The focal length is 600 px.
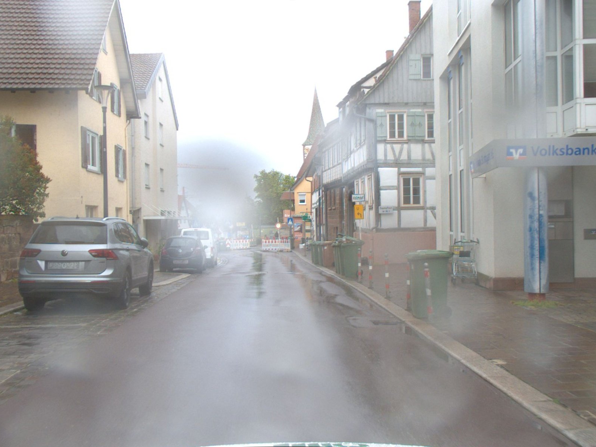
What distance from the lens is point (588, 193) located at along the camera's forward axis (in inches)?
530

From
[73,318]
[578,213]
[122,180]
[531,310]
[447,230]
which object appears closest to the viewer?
[73,318]

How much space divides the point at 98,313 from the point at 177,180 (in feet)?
116

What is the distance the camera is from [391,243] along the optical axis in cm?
2612

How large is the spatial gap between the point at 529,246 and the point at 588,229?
5.02ft

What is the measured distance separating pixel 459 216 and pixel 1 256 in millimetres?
13174

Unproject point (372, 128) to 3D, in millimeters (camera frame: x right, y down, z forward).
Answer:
(3241, -3942, 26221)

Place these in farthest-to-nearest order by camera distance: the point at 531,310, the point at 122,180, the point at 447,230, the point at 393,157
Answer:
the point at 122,180 → the point at 393,157 → the point at 447,230 → the point at 531,310

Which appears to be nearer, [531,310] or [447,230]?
[531,310]

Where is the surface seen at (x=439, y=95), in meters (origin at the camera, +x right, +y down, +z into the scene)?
(4.91, -4.24, 20.95)

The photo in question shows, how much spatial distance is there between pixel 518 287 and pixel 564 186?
7.72 ft

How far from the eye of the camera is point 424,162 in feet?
85.9

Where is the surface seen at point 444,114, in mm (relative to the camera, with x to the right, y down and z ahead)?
(4978, -3553, 20537)

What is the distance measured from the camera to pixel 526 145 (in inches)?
430

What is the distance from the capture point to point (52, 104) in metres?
22.5

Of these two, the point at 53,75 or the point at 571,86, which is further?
the point at 53,75

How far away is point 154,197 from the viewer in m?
37.1

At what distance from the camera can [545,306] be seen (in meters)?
10.8

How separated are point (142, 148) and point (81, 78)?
11.7 meters

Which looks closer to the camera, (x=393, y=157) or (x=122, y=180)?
(x=393, y=157)

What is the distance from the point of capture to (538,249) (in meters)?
11.1

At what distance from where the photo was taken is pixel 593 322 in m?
9.22

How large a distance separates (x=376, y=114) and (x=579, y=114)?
15.2m
